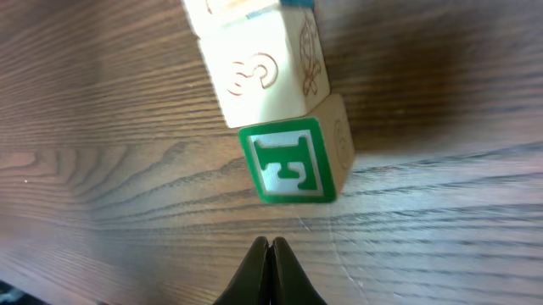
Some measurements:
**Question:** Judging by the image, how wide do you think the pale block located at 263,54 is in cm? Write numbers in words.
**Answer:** four centimetres

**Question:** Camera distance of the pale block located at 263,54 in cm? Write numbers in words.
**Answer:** eight centimetres

